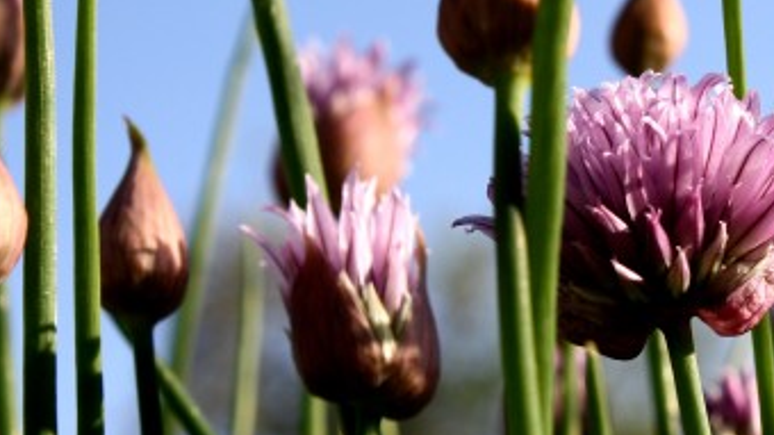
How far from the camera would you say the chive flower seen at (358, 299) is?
That's 24.3cm.
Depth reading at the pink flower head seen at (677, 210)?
That's 24.1cm.
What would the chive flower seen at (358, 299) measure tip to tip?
2.3cm.
